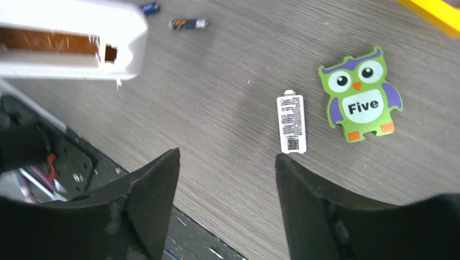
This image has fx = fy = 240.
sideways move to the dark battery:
Left 35 millimeters.
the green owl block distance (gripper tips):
124 millimeters.
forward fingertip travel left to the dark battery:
152 millimeters.
